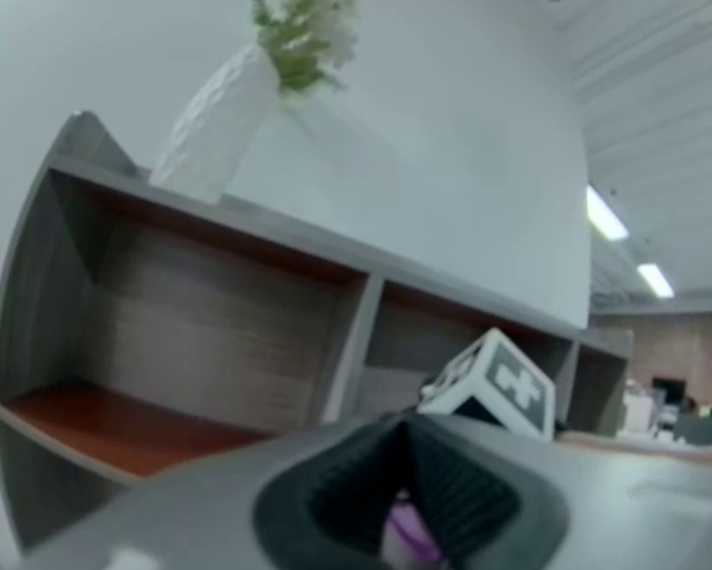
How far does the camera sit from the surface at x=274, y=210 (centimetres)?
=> 32.0 centimetres
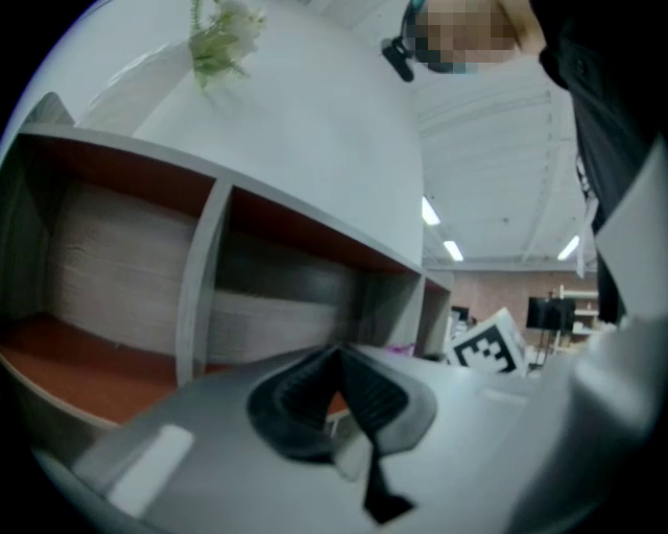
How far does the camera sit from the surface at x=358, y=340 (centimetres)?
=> 34.2 centimetres
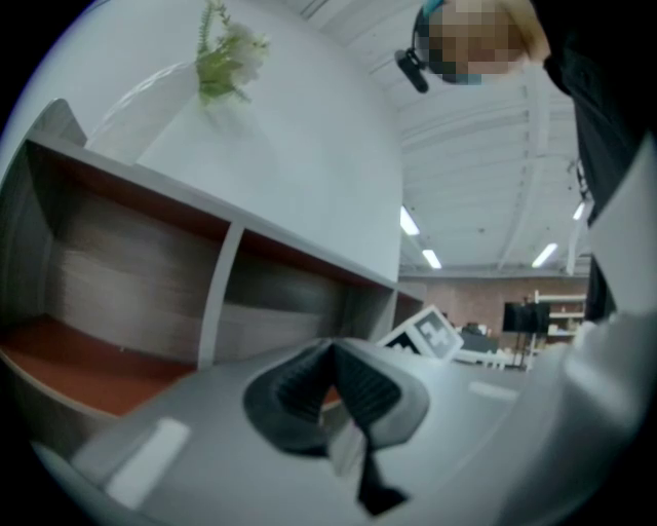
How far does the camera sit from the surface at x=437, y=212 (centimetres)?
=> 223.6 centimetres
